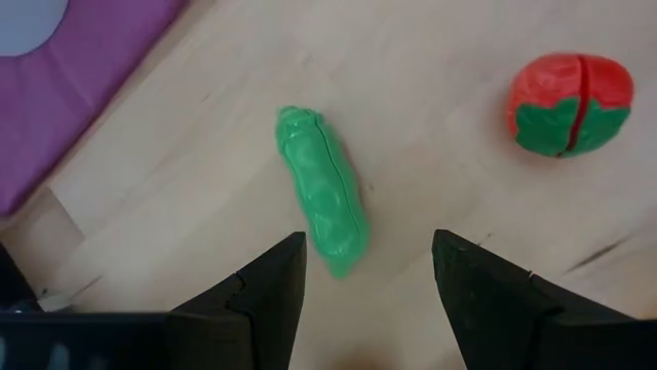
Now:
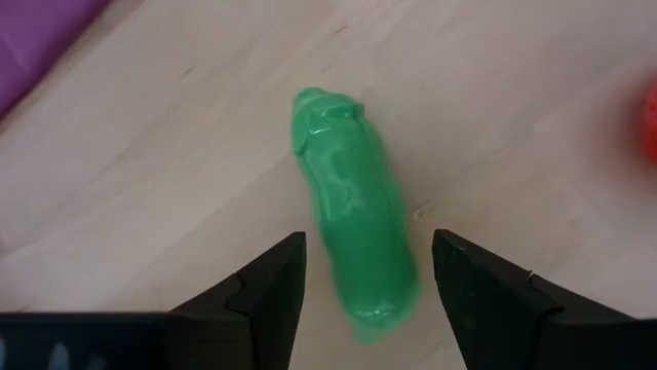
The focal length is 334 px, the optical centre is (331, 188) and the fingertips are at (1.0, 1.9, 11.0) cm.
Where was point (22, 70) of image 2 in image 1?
[89, 107]
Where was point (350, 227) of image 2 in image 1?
[320, 200]
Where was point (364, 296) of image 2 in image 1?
[331, 241]
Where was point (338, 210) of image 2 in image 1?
[310, 191]
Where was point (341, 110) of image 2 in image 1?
[306, 120]
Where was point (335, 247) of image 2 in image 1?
[310, 216]
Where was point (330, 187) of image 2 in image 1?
[304, 175]
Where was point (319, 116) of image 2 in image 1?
[292, 126]
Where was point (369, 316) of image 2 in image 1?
[335, 254]
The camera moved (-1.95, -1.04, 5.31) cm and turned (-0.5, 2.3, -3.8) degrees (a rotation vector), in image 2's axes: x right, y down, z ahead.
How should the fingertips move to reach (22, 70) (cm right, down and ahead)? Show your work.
Match in image 1: (89, 107)
Lens distortion: small
Without the rotation = (89, 107) rotated by (0.5, -2.3, 3.8) degrees = (74, 85)
Parallax in x = 74 - 22 = 52 px
Pixels from centre = 74 - 331 = -257 px
Depth = (focal length · move right - pixels from centre · move ahead) / parallax = (334 · (-1.95) - (-257) · 5.31) / 52 = (-651.3 - (-1364.67)) / 52 = 713.37 / 52 = 13.7 cm
Right of the camera ≈ -12.9 cm
Down from the camera ≈ -4.9 cm
Offset = (right, down, depth) - fingertips = (-12.9, -4.9, 13.7) - (1.0, 1.9, 11.0) = (-13.9, -6.8, 2.7) cm
Between the fingers? no
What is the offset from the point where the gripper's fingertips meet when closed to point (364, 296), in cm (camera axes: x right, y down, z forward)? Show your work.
Match in image 1: (331, 241)
Lens distortion: small
Without the rotation = (331, 241) rotated by (0.5, -2.3, 3.8) degrees = (314, 238)
Parallax in y = 238 - 296 = -58 px
Pixels from centre = 238 - 188 = 50 px
Depth = (focal length · move down - pixels from centre · move ahead) / parallax = (334 · (-1.04) - 50 · 5.31) / (-58) = (-347.36 - 265.5) / (-58) = -612.86 / (-58) = 10.6 cm
Right of the camera = (x - centre x) · depth / focal length = (364 - 331) · 10.6 / 334 = 1.0 cm
Down from the camera = (y - centre y) · depth / focal length = (296 - 188) · 10.6 / 334 = 3.4 cm
Offset = (right, down, depth) - fingertips = (1.0, 3.4, 10.6) - (1.0, 1.9, 11.0) = (0.0, 1.5, -0.4) cm
Between the fingers? maybe
